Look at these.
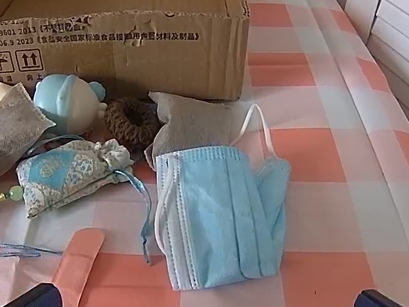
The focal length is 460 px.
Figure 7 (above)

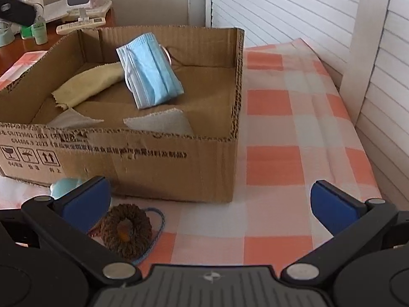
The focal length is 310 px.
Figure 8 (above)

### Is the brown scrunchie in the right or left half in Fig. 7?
left

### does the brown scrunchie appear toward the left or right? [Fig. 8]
left

